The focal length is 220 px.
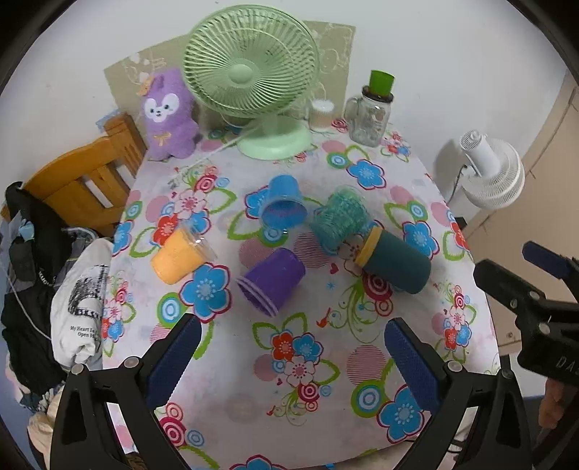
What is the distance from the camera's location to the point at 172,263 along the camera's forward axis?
279mm

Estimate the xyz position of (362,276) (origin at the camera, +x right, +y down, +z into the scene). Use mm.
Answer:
(111, 62, 320)

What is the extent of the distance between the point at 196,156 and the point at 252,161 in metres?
0.147

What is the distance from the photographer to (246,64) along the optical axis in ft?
0.784

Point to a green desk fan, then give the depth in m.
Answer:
[253, 87], 0.277 m

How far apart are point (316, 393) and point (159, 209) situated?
0.427m

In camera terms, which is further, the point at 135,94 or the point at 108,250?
the point at 108,250

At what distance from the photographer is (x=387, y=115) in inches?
16.35

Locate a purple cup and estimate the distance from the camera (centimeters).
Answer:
[271, 282], 25.3 centimeters

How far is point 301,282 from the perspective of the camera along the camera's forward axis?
318mm

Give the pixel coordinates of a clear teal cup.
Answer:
(340,219)

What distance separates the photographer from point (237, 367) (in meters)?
0.254

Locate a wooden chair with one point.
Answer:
(83, 181)

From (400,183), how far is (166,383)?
0.496 m

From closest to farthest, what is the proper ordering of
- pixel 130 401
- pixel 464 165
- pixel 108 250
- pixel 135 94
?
pixel 130 401, pixel 135 94, pixel 108 250, pixel 464 165

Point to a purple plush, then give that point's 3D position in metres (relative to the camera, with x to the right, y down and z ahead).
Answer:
(168, 115), at (-0.263, -0.267, 0.385)

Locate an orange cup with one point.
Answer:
(179, 258)

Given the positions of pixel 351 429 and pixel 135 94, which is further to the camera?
pixel 135 94

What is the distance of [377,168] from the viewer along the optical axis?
17.73 inches

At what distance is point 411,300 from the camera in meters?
0.299

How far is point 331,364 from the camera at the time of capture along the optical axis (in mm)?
255

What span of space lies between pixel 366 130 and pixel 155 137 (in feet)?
1.594

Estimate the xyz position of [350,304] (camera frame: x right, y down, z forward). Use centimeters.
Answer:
(8.8, 9.8, 30.0)
